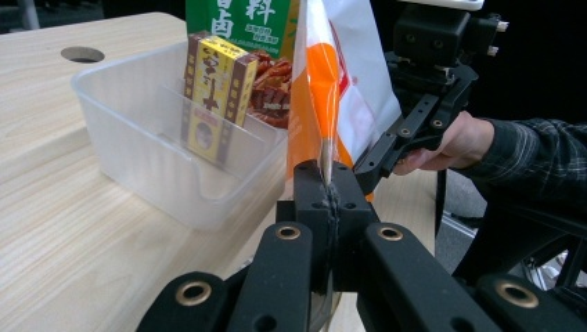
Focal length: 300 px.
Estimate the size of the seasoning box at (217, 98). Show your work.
Physical size ≈ 12.1 cm
Endpoints: (210, 160), (224, 40)
Size in pixels = sqrt((224 - 210)^2 + (160 - 40)^2) = 121 px
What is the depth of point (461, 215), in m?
1.51
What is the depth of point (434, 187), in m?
0.43
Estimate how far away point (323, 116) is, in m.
0.10
